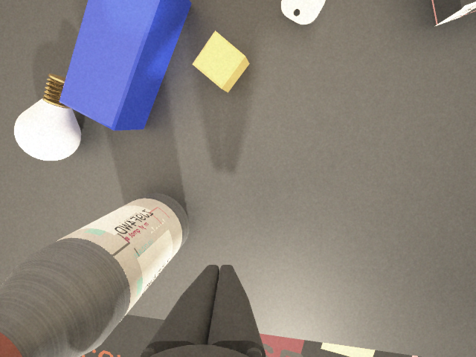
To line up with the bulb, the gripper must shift left.
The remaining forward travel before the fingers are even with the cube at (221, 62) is 2.8 cm.
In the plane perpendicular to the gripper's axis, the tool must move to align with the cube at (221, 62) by 0.1 cm right and 12.2 cm up.
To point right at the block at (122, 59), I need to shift 5.4 cm left and 12.2 cm up.
